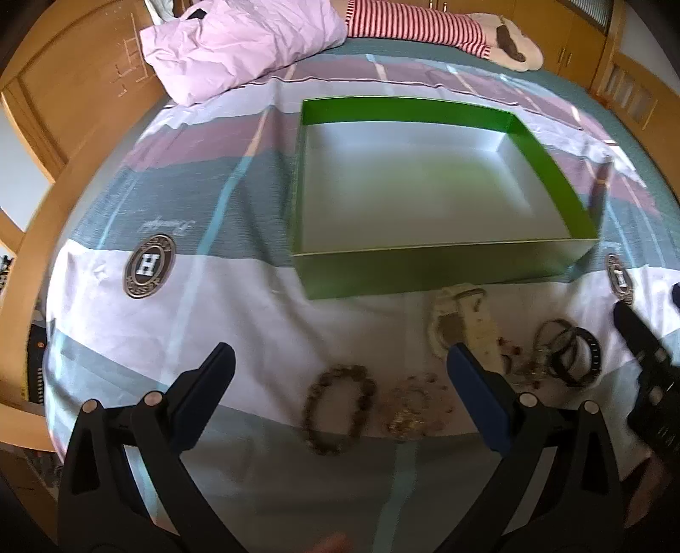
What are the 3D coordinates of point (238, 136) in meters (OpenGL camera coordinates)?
(-0.152, 0.201, -0.334)

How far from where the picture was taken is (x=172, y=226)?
0.260 m

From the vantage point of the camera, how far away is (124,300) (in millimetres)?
217

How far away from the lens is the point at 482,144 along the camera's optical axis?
0.291m

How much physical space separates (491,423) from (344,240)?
196 mm

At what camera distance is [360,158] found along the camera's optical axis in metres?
0.292

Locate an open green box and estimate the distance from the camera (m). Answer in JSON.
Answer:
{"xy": [425, 272], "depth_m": 0.188}

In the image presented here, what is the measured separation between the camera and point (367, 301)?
21.2 centimetres

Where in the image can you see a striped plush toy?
[425,21]

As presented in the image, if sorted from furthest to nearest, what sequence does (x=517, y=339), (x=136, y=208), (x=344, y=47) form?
(x=344, y=47) > (x=136, y=208) > (x=517, y=339)

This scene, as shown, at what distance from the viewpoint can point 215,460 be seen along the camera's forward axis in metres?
0.151

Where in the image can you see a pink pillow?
(238, 43)

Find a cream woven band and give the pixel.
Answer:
[465, 323]

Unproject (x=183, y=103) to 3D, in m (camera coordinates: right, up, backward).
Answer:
(-0.331, 0.353, -0.395)

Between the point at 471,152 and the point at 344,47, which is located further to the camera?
the point at 344,47

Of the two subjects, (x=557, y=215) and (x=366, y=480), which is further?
(x=557, y=215)

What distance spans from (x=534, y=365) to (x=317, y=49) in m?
0.774

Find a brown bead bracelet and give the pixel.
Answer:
(337, 408)

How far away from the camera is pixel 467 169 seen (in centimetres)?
28.3

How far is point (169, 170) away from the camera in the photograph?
0.312 meters

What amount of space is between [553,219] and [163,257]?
43.4cm

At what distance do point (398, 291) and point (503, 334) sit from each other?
0.104 metres
